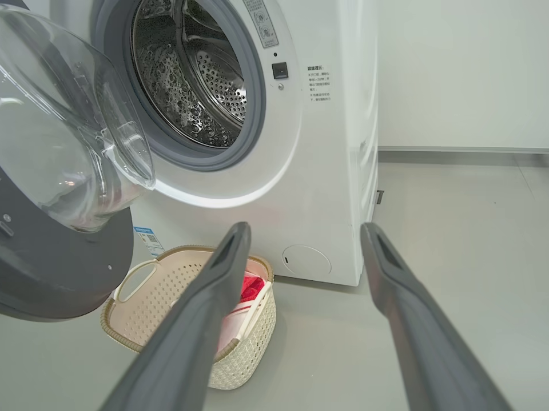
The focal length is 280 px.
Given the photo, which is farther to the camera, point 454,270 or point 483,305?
point 454,270

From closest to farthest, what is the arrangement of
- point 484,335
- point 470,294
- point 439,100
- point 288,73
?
point 288,73 < point 484,335 < point 470,294 < point 439,100

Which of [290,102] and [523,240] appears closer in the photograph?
[290,102]

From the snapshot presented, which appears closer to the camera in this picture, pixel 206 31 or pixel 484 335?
pixel 484 335

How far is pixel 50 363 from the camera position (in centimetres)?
59.5

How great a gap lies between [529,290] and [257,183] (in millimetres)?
563

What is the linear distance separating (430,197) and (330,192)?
0.510 m

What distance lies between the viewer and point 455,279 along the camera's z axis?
556 millimetres

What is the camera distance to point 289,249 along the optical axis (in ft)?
1.835

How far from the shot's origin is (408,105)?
0.844 meters

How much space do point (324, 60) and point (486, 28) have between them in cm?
62.4

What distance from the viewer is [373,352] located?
1.547ft

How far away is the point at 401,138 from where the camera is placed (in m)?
0.916

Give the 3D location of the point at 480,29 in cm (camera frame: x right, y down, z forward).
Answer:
(51.5, -44.4, 65.4)

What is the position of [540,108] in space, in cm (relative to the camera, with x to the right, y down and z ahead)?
(72.8, -26.6, 70.2)

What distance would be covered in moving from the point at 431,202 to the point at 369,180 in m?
0.271

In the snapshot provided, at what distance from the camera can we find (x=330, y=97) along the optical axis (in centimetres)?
35.7

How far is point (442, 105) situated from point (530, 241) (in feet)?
1.459

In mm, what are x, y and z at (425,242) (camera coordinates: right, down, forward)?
(363, 90, 656)

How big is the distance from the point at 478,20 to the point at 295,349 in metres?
0.871

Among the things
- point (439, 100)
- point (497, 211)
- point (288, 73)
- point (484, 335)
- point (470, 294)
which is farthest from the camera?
point (439, 100)

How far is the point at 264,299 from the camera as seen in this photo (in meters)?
0.447

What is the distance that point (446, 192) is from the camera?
0.805 metres
